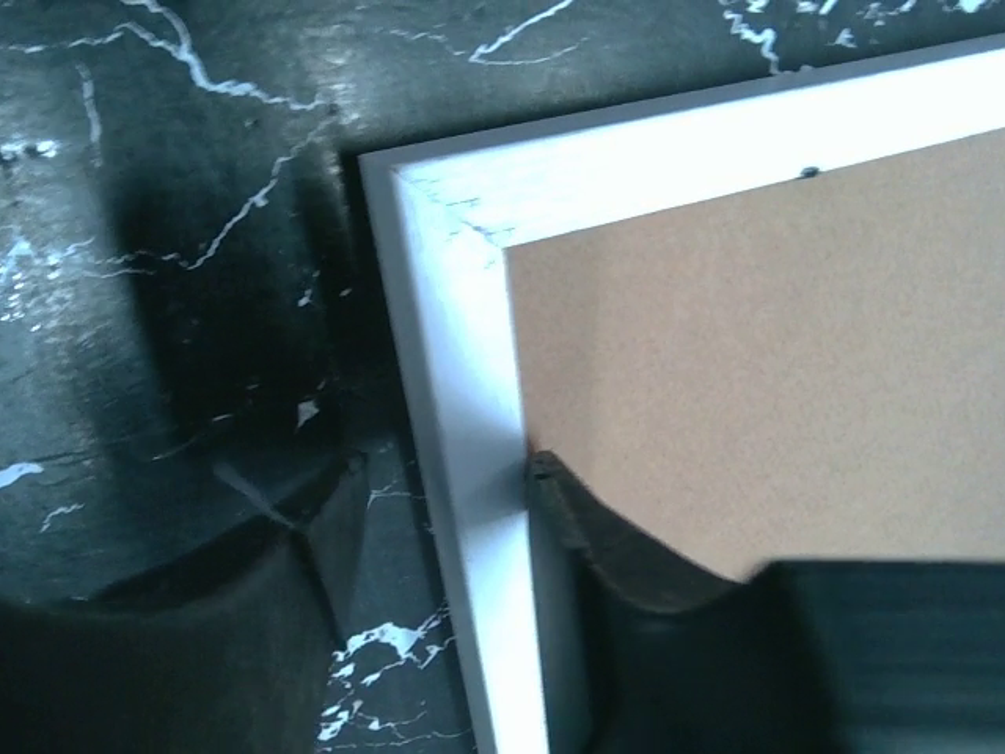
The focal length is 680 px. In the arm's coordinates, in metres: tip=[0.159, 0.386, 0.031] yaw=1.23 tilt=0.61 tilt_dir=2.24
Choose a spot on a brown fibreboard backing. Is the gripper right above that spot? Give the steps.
Brown fibreboard backing: at (831, 352)
Spot straight below the gripper: (442, 464)
Error right in the image ~ 0.109 m
Error up in the image ~ 0.013 m
Image right, in the arm's axes = (cos(yaw), sin(yaw)) = (cos(1.23), sin(1.23)) = (0.334, 0.942)
Image up, in the arm's axes = (-sin(yaw), cos(yaw)) = (-0.942, 0.334)
Move = error right * image right + error up * image up = 0.109 * (0.334, 0.942) + 0.013 * (-0.942, 0.334) = (0.024, 0.107) m
New position = tip + move = (0.159, 0.386) + (0.024, 0.107) = (0.183, 0.493) m
Length of the move = sqrt(0.024**2 + 0.107**2) = 0.110 m
Lined up (within 0.02 m)? 0.110 >= 0.02, so no
